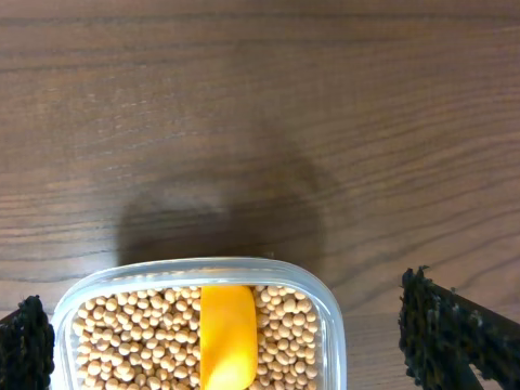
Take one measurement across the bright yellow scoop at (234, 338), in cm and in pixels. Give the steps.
Physical size ≈ 3.0 cm
Endpoints: (200, 338), (256, 338)
Apparent size = 256 − 200 = 56 px
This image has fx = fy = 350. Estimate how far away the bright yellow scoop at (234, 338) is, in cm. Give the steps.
Distance from the camera = focal length × physical size ÷ apparent size = 350 × 3.0 ÷ 56 = 18.8 cm
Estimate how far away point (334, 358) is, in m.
0.191
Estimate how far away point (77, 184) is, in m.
0.248
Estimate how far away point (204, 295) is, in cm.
19.3
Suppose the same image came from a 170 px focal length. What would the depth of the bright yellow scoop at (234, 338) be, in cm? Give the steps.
Distance from the camera = focal length × physical size ÷ apparent size = 170 × 3.0 ÷ 56 = 9.1 cm
